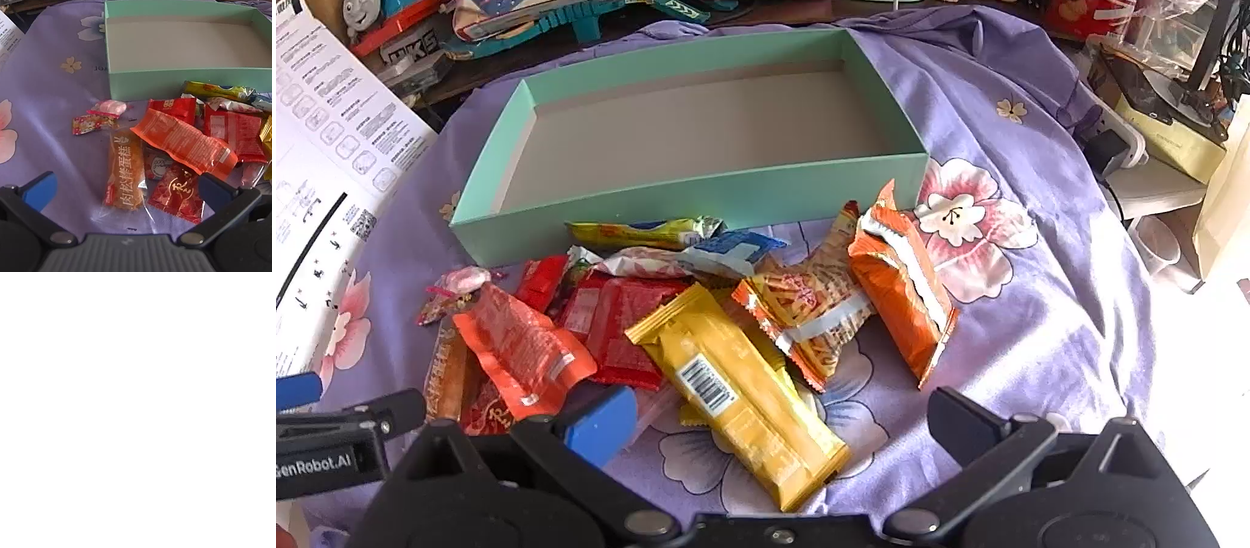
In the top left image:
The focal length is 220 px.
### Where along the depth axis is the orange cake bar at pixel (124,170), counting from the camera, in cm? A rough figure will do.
I'd estimate 24cm.

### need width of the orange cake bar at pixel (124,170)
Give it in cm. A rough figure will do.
Close to 4cm.

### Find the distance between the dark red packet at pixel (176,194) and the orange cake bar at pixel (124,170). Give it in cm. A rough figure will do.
They're about 6cm apart.

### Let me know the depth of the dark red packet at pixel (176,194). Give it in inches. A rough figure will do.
Somewhere near 9in.

